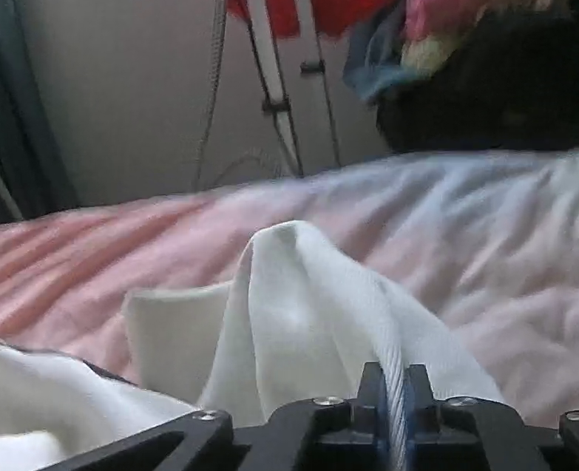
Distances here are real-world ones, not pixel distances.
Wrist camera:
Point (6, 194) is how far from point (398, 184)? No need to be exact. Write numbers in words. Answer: One hundred fifty centimetres
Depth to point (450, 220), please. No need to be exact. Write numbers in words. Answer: Thirty-eight centimetres
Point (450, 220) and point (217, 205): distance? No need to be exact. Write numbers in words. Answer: Eighteen centimetres
